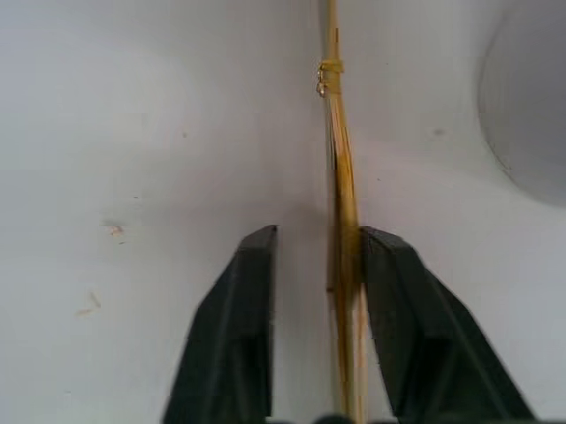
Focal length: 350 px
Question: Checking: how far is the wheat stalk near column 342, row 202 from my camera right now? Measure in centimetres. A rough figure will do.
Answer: Approx. 11 cm

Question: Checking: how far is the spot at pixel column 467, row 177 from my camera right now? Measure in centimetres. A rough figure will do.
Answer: Approx. 12 cm

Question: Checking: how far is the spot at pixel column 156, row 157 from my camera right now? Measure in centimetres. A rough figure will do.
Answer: Approx. 11 cm

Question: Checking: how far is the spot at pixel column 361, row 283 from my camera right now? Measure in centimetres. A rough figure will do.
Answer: Approx. 10 cm

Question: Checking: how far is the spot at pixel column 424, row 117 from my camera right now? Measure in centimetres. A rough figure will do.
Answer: Approx. 11 cm

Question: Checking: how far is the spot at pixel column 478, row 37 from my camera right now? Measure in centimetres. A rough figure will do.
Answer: Approx. 11 cm

